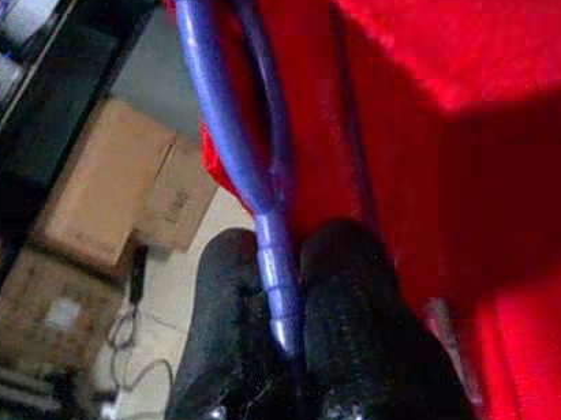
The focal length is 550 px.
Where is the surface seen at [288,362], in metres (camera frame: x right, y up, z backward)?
(0.001, -0.018, -0.066)

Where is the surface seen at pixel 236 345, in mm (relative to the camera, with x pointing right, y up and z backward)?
(-5, -16, -65)

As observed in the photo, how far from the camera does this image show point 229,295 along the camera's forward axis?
0.073 metres

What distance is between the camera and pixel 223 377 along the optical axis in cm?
6.2

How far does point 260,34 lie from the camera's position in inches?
3.11

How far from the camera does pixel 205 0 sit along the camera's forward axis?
65 mm

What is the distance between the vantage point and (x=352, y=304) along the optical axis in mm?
67

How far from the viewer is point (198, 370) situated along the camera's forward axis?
0.064 m

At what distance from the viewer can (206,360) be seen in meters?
0.065

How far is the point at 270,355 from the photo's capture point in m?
0.066

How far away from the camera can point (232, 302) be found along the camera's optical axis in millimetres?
71
